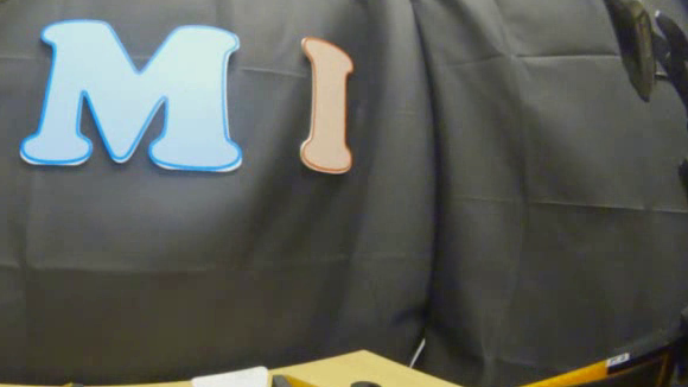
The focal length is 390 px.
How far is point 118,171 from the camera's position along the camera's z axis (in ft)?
1.882

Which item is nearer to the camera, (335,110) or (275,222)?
(275,222)

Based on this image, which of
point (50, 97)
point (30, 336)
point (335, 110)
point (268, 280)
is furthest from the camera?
point (335, 110)

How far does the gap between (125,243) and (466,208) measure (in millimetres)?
866

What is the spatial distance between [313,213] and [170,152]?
0.344 metres

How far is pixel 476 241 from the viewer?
98.9 cm

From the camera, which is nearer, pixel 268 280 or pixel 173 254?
pixel 173 254

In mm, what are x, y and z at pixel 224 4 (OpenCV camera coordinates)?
(-237, -525, 789)

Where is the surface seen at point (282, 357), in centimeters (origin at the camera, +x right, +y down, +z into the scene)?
(-10.5, 39.7, 74.5)

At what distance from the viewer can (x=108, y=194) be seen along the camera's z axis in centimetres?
55.7

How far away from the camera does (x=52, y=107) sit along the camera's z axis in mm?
511

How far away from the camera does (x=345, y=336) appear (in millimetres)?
862

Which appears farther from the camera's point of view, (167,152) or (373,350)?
(373,350)

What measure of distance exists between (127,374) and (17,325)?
0.748ft

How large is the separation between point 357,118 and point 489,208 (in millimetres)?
443

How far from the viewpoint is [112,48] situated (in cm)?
59.8

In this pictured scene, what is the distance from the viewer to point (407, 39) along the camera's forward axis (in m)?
1.184

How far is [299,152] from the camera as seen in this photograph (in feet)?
2.745

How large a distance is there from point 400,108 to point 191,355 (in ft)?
2.946

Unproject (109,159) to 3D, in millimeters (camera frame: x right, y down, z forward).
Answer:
(-401, -74, 567)

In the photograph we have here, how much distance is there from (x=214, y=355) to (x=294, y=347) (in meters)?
0.189

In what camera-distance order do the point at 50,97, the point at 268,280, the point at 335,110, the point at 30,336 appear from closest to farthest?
the point at 30,336 → the point at 50,97 → the point at 268,280 → the point at 335,110

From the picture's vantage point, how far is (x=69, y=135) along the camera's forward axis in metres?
0.526
